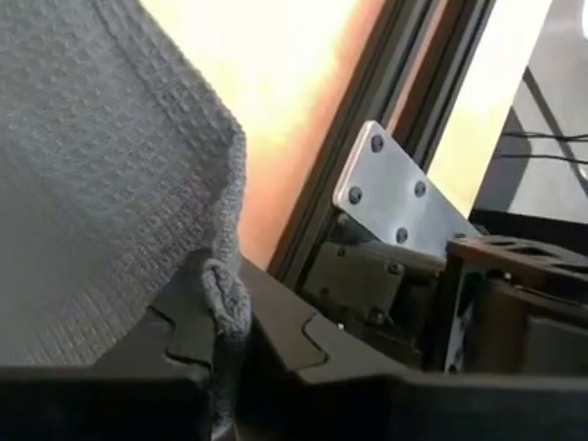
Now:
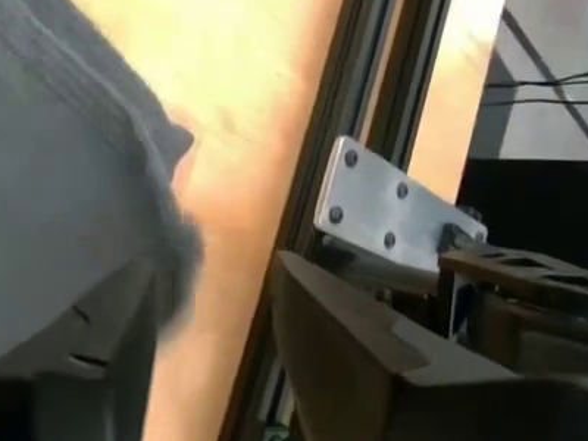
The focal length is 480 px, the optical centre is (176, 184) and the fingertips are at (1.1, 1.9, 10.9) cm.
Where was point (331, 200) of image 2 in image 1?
[353, 179]
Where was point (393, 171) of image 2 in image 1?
[414, 166]
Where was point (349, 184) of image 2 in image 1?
[371, 168]
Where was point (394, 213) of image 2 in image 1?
[410, 209]
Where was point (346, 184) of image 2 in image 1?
[368, 167]
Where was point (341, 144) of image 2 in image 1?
[369, 128]
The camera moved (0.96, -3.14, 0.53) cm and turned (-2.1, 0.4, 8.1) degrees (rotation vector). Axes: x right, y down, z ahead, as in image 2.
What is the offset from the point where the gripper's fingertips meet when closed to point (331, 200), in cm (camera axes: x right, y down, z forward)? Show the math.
In image 1: (353, 179)
Lens distortion: small
Corrected for the turn = (353, 179) rotated by (2.1, -0.4, -8.1) degrees = (346, 137)
Shift in y = 137 - 200 = -63 px
Pixels from centre = 137 - 184 = -47 px
Depth = (focal length * move down - pixels from centre * move ahead) / shift = (480 * (-3.14) - (-47) * 0.53) / (-63) = (-1507.2 - (-24.91)) / (-63) = -1482.29 / (-63) = 23.5 cm
Right of the camera = (x - centre x) * depth / focal length = (331 - 176) * 23.5 / 480 = 7.6 cm
Down from the camera = (y - centre y) * depth / focal length = (200 - 184) * 23.5 / 480 = 0.8 cm
Offset = (right, down, depth) - fingertips = (7.6, 0.8, 23.5) - (1.1, 1.9, 10.9) = (6.5, -1.1, 12.6) cm
Is that point where the fingertips would close? no
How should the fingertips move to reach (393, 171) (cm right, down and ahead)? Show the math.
In image 1: (414, 166)
Lens distortion: small
Corrected for the turn = (414, 166) rotated by (2.1, -0.4, -8.1) degrees = (404, 115)
Shift in y = 115 - 171 = -56 px
Pixels from centre = 115 - 184 = -69 px
Depth = (focal length * move down - pixels from centre * move ahead) / shift = (480 * (-3.14) - (-69) * 0.53) / (-56) = (-1507.2 - (-36.57)) / (-56) = -1470.63 / (-56) = 26.3 cm
Right of the camera = (x - centre x) * depth / focal length = (393 - 176) * 26.3 / 480 = 11.9 cm
Down from the camera = (y - centre y) * depth / focal length = (171 - 184) * 26.3 / 480 = -0.7 cm
Offset = (right, down, depth) - fingertips = (11.9, -0.7, 26.3) - (1.1, 1.9, 10.9) = (10.8, -2.6, 15.4) cm
Is that point where the fingertips would close? no
